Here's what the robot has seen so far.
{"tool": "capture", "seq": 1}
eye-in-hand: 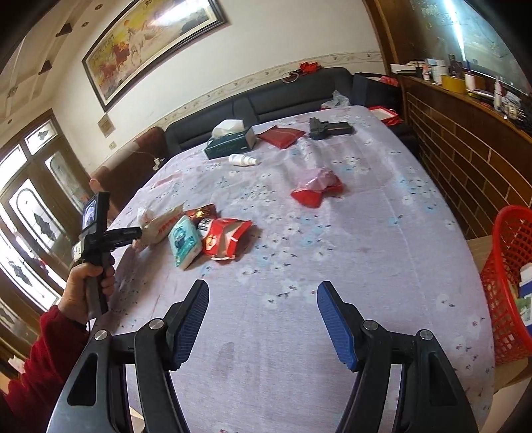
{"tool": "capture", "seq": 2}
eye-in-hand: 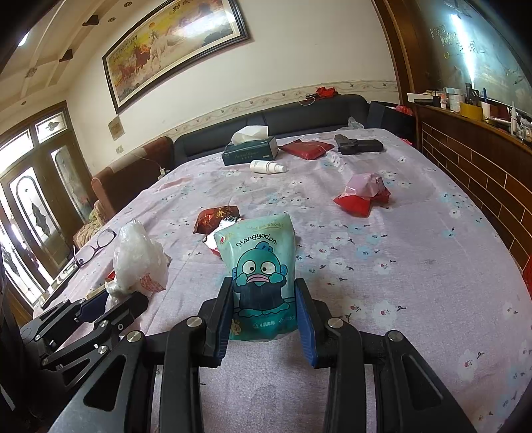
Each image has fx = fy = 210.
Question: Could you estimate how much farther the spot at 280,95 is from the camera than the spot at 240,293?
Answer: 137.0 cm

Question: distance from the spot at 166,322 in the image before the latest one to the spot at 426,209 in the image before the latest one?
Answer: 30.4 cm

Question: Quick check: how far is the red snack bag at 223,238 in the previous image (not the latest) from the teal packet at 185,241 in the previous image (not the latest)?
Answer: 6.3 cm

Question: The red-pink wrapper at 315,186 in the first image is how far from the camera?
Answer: 28.7 cm

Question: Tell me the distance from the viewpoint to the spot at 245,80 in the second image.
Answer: 145.0 cm

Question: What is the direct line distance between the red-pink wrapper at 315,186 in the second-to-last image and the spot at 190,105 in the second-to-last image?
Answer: 198.9 cm

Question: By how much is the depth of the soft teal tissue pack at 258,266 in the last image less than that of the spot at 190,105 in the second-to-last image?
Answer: 156.4 cm

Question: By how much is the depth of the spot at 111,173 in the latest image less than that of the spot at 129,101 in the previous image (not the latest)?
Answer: 36.2 cm

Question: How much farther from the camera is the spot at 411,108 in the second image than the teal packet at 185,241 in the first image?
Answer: 58.3 cm

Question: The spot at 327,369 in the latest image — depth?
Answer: 11.5 cm

